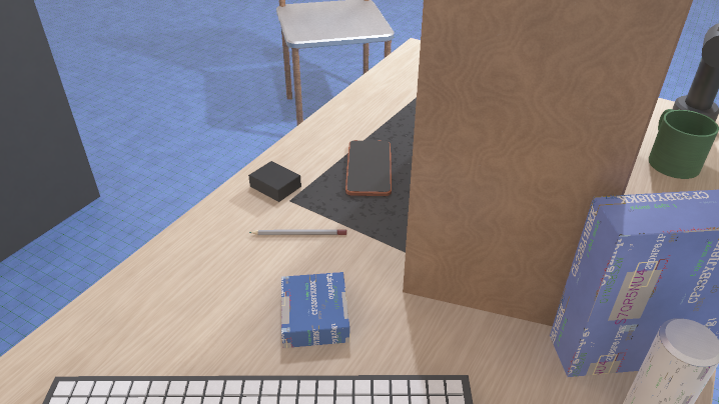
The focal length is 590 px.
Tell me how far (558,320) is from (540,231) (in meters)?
0.11

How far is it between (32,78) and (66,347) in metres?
1.51

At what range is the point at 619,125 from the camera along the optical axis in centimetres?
52.2

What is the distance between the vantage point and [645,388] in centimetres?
55.0

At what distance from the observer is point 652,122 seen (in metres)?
1.06

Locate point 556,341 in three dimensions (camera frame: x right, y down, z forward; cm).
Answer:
(22.3, 15.8, 66.6)

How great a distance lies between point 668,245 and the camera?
1.722 ft

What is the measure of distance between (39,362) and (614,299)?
607 millimetres

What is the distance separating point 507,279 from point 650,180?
40.4 cm

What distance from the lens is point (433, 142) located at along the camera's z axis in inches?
23.33

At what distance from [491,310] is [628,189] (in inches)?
14.03

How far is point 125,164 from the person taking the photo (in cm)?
245.9

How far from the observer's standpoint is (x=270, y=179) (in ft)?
2.90

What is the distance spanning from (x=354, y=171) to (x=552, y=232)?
0.38 m

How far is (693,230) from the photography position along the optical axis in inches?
20.37

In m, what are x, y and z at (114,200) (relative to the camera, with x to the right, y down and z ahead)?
(-0.927, -0.006, 2.274)

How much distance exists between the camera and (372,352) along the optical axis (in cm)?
66.8

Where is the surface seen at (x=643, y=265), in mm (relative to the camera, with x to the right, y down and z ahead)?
(261, 59, 539)
